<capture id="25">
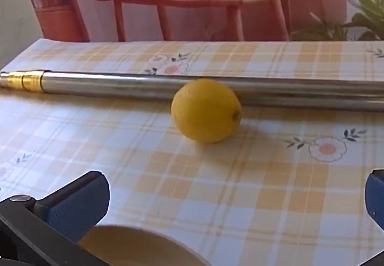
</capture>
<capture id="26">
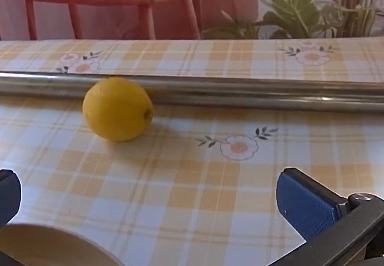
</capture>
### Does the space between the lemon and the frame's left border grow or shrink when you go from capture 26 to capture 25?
grow

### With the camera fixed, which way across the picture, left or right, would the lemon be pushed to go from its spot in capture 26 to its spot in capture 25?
right

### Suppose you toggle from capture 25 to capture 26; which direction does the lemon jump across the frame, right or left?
left

